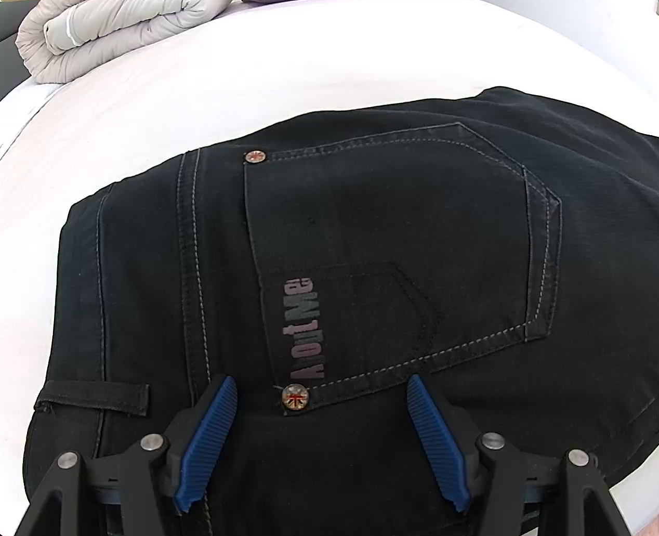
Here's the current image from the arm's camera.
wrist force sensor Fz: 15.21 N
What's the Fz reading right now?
15.21 N
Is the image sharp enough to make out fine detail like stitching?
Yes, it's bright and sharp enough to see individual stitch lines.
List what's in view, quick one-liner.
A dark pair of pants on a white bed, a rolled grey quilt-like item at the top left, and two gripper fingers with blue pads.
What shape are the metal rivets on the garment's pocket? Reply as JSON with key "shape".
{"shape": "round"}
Is the gap between the camera and the white bed at pixel (111,118) smaller than 50 cm?
yes
